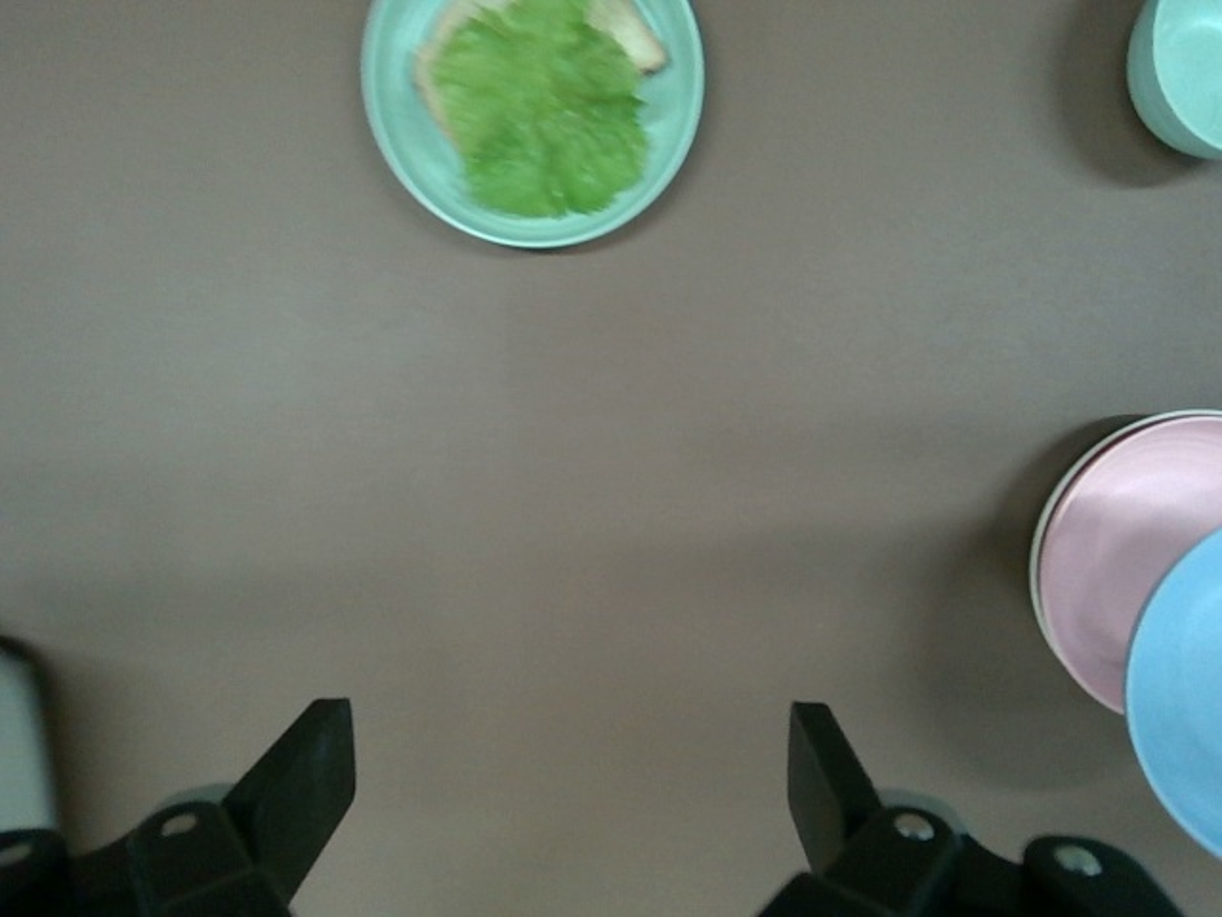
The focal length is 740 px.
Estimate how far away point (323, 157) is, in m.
0.460
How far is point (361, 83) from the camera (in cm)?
45.4
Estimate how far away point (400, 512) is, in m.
0.487
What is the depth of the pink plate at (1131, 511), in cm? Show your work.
True size ≈ 17.3 cm
Edge pixels: (1059, 656), (1190, 412)
Apparent size = √((1190 − 1059)² + (656 − 412)²) = 277 px
Depth = focal length × true size / apparent size = 740 × 17.3 / 277 = 46.2 cm
